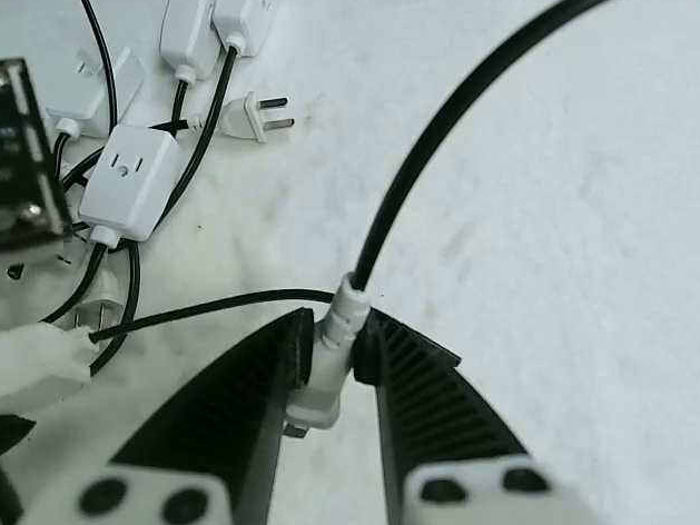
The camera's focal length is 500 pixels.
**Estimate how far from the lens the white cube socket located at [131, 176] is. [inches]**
8.6 in

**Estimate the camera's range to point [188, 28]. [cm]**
24.9 cm

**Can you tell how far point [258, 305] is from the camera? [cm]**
22.8 cm

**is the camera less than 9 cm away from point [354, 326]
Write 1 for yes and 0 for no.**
0

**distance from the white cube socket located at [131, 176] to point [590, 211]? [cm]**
20.4 cm

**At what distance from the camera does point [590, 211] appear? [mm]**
230 mm

